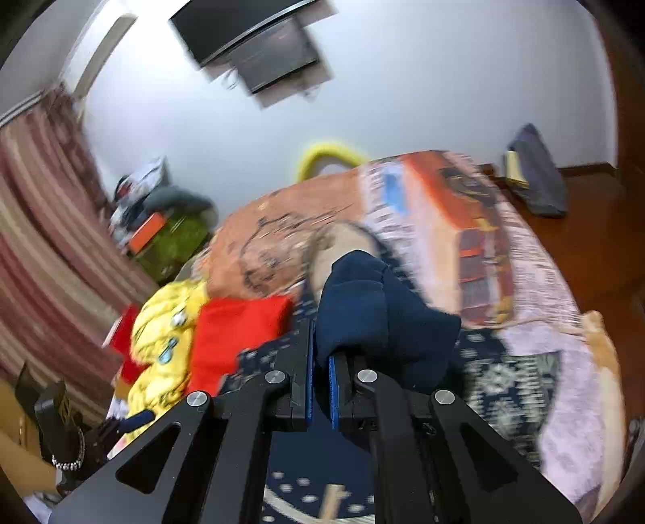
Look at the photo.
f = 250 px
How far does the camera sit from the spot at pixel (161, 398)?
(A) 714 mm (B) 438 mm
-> B
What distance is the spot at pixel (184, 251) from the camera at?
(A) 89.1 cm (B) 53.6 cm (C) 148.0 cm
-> C
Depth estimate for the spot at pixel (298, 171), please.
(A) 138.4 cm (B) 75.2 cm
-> A
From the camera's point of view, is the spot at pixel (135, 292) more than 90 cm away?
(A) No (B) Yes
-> B
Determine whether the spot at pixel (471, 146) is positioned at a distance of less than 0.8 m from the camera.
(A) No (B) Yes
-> A
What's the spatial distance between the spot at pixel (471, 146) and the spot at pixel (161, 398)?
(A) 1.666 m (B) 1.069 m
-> A
